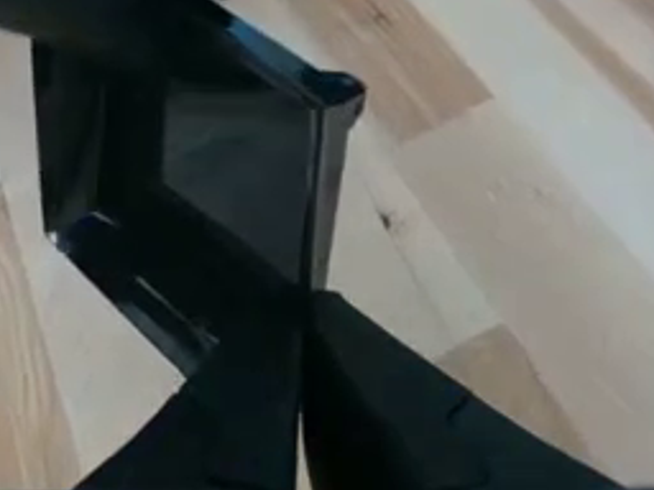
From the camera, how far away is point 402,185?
284mm

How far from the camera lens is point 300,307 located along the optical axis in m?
0.100

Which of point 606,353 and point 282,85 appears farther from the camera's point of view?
point 606,353

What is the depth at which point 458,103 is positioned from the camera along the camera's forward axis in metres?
0.298

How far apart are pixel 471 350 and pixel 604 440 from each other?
0.042 metres

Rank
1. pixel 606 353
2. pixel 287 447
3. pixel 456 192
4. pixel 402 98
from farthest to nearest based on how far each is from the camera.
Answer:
pixel 402 98, pixel 456 192, pixel 606 353, pixel 287 447

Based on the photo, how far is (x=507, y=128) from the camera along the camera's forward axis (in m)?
0.289

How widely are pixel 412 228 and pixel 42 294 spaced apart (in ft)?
0.430

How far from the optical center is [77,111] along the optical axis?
0.390ft

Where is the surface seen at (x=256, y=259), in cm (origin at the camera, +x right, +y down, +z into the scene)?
(-0.9, 0.2, 10.8)

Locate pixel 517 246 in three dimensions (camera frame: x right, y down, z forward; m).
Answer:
(0.058, 0.000, 0.266)

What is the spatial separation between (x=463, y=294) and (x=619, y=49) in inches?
4.28

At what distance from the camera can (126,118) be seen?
114 millimetres

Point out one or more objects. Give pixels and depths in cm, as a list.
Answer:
- square black mini plate (182, 167): 11.0 cm

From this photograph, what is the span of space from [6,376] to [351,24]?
18.5 cm

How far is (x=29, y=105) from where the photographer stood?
33.6 centimetres

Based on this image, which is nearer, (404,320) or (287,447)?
(287,447)

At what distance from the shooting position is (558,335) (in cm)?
24.9
